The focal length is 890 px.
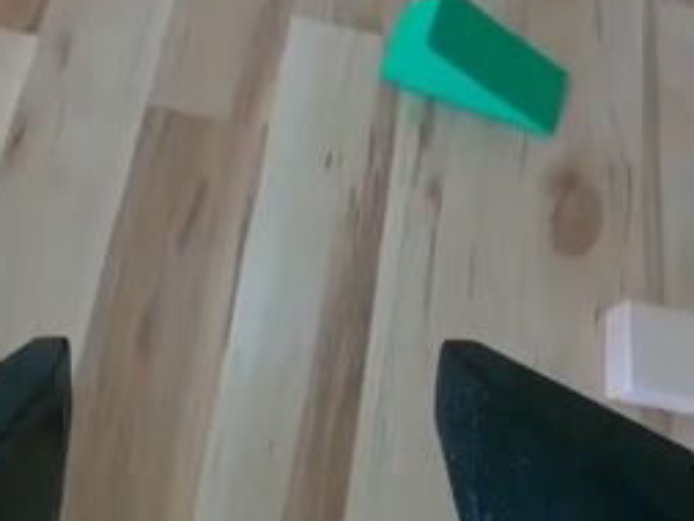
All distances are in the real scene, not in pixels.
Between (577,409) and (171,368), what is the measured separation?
200mm

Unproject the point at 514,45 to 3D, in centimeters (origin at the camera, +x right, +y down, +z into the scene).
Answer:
(5.8, -7.7, 33.1)

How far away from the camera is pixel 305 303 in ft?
0.96

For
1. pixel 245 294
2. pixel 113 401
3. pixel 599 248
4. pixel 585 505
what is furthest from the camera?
pixel 599 248

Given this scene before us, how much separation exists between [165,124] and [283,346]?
0.289ft

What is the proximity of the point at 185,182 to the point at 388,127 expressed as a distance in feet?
0.25

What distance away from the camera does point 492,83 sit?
0.32 meters

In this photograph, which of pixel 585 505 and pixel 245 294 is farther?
pixel 245 294

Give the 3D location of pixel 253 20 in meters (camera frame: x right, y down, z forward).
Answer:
(-0.035, -0.089, 0.327)

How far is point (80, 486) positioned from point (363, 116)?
0.16m

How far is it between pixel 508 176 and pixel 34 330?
0.562ft

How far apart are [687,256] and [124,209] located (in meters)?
0.19

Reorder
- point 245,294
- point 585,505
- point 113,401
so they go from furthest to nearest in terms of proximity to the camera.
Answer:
point 245,294 → point 113,401 → point 585,505

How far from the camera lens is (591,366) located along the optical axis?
306 millimetres

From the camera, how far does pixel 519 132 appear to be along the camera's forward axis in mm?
333

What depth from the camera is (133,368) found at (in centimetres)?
27.2

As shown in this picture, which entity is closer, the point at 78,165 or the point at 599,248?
the point at 78,165

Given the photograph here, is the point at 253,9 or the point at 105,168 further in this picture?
the point at 253,9

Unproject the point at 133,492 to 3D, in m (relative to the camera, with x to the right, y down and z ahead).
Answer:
(-0.064, 0.069, 0.260)

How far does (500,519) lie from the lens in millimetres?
96

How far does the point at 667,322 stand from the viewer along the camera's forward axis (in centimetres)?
30.1

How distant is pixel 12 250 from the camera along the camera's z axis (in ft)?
0.91

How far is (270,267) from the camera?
0.965 ft
